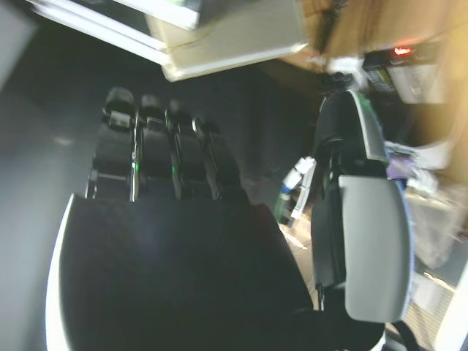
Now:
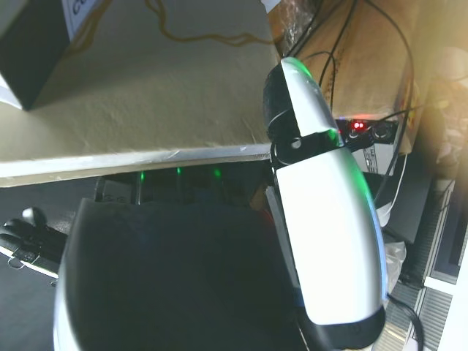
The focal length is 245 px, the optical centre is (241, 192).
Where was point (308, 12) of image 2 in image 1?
out of view
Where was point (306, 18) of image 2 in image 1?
out of view
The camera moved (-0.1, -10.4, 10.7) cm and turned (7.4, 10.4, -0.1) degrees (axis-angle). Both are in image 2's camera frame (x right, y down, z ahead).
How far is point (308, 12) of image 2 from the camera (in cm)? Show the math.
Match in image 1: out of view, so can't triangulate
Estimated depth: about 75.5 cm
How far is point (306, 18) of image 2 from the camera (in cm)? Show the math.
Match in image 1: out of view, so can't triangulate
Estimated depth: about 75.6 cm
